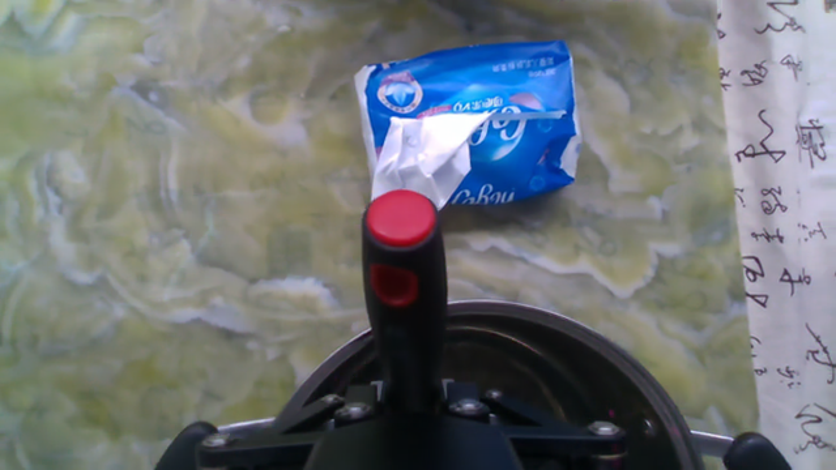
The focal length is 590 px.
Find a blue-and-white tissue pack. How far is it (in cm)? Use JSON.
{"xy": [472, 128], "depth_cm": 38.2}
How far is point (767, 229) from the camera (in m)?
0.436
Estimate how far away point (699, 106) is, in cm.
44.4
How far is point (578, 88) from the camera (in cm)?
43.9
